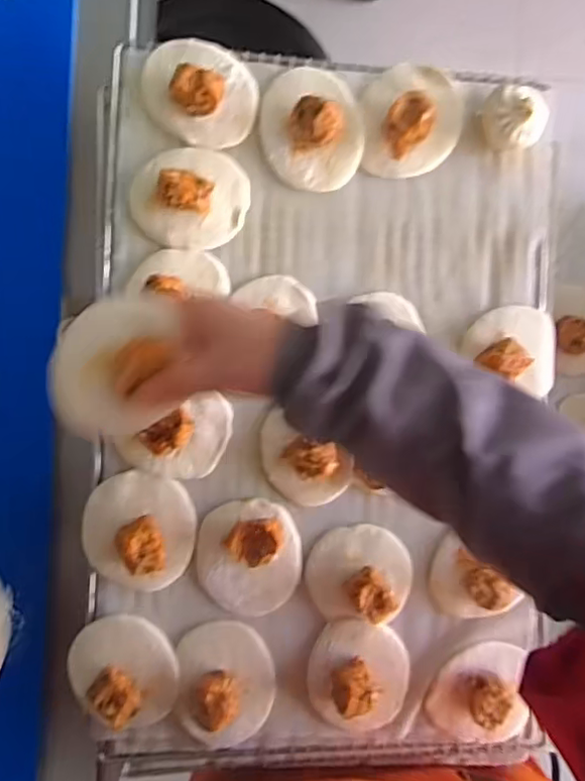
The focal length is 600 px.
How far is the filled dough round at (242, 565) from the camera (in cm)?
51.1
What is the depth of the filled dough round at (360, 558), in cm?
51.9
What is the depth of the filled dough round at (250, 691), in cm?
51.0
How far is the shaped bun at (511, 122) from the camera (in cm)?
52.7
